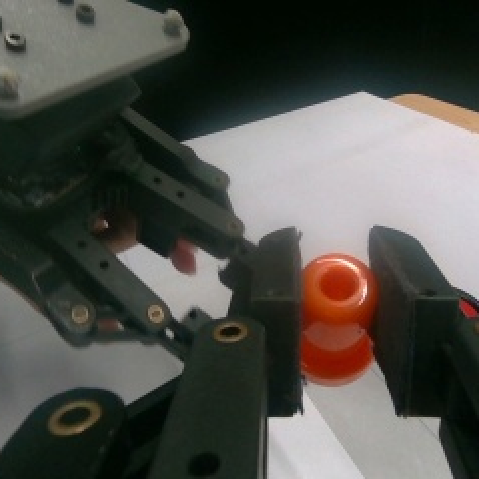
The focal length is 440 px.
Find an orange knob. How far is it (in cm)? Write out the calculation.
Location: (340, 284)
Opposite edges: (337, 384), (341, 256)
Span in pixels = √((341 − 337)² + (384 − 256)²) = 128 px
Actual span ≈ 2.8 cm
Distance = focal length × actual span ÷ span in pixels = 440 × 2.8 ÷ 128 = 9.6 cm
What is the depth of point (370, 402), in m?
0.222
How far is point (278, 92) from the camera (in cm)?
78.0
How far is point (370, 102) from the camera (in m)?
0.581
